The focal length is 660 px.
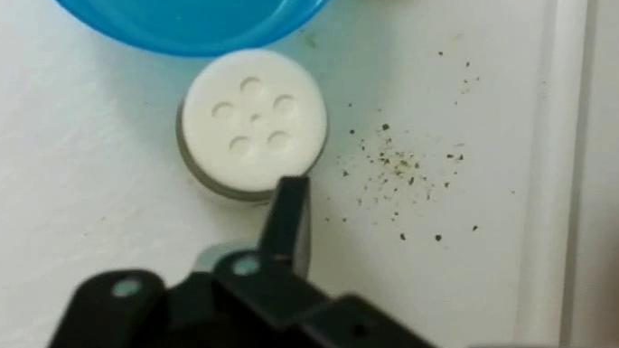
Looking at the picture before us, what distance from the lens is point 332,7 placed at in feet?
0.913

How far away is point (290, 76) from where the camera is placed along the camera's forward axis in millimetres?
182

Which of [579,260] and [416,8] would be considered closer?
[416,8]

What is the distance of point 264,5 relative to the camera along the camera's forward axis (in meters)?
0.270

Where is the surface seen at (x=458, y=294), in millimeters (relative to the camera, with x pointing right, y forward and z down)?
(63, 277, 50)

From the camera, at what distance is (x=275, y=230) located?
0.131 m

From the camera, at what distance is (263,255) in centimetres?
12.1

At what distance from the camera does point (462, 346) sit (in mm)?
275

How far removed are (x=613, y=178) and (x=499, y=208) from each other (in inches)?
3.18

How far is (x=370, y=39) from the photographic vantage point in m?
0.279

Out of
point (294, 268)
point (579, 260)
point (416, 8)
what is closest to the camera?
point (294, 268)

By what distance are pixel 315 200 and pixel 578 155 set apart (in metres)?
0.138

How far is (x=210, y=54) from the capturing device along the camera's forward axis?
231mm

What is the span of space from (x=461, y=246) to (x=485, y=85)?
72mm

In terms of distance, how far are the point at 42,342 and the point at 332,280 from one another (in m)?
0.108

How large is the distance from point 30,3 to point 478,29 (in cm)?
18.5

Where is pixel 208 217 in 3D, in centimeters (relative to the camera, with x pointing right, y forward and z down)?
(-3.9, 26.3, 1.7)

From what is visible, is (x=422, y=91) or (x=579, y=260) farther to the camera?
(x=579, y=260)

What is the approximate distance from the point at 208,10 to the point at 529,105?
0.145 metres

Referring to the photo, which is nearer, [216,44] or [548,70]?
[216,44]

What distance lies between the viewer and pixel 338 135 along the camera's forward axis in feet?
0.898

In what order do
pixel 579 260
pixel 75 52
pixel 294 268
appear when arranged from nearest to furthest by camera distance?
1. pixel 294 268
2. pixel 75 52
3. pixel 579 260

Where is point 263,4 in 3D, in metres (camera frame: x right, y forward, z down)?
(-0.019, 0.270, -0.069)
